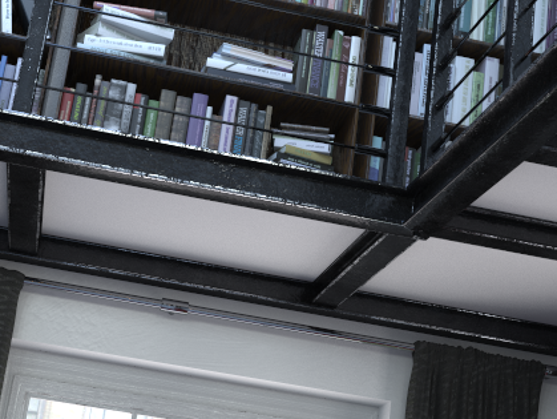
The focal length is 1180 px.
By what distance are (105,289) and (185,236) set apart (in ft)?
1.23

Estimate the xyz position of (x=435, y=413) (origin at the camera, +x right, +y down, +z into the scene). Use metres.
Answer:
(0.46, 0.60, 3.45)

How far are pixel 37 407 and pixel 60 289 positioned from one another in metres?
0.38

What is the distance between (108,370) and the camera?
3.50 metres

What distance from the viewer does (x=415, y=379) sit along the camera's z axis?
3462mm

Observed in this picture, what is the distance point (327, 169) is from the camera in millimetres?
3442

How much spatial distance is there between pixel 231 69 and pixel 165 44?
224 millimetres

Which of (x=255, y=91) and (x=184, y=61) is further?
(x=184, y=61)

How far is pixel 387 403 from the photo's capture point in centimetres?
356

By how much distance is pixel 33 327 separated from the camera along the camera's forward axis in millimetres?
3363

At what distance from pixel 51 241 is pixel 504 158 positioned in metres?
1.61

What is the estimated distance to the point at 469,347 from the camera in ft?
11.6

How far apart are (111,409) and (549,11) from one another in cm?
183

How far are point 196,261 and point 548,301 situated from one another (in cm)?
102

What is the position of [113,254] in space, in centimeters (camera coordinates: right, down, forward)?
(-48, 13, 342)

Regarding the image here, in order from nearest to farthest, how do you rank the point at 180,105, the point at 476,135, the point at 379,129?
1. the point at 476,135
2. the point at 180,105
3. the point at 379,129

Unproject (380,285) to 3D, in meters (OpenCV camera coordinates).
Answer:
(0.30, 0.22, 3.44)

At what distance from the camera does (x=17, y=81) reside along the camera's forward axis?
258 centimetres

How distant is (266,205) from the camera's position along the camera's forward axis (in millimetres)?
2643

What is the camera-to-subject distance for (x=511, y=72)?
221 centimetres

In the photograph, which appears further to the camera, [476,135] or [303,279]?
[303,279]

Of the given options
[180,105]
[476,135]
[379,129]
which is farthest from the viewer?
[379,129]
